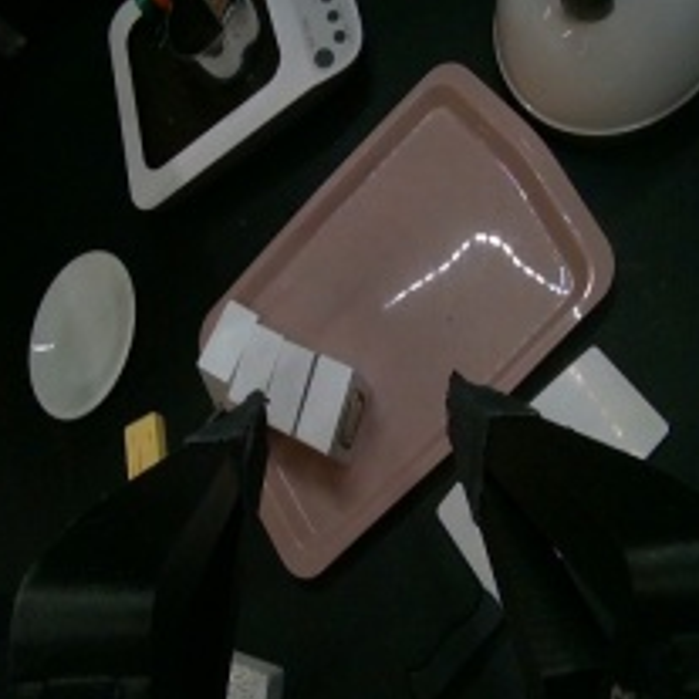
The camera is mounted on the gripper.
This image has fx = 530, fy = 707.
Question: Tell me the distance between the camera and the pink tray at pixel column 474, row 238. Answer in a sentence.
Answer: The distance from the camera to the pink tray at pixel column 474, row 238 is 12.4 in.

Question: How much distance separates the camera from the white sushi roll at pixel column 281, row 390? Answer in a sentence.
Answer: Seen from the camera, the white sushi roll at pixel column 281, row 390 lies at a depth of 11.6 in.

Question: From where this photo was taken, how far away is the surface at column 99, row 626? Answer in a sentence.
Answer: The estimated depth of the surface at column 99, row 626 from the camera is 2.7 in.

